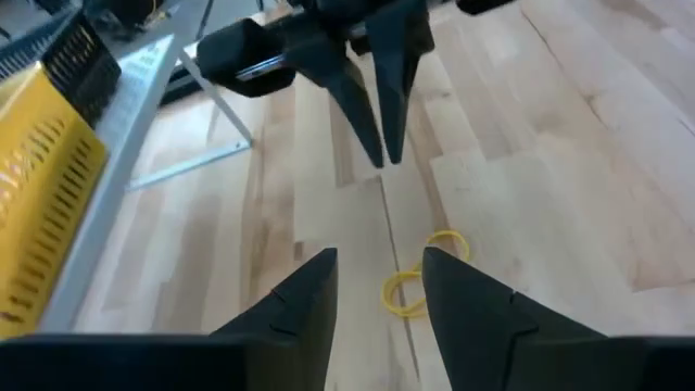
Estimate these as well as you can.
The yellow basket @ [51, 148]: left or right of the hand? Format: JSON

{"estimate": "left"}

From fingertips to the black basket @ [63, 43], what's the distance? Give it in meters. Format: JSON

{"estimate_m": 0.287}

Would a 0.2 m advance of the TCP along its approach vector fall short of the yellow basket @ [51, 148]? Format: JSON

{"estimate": false}

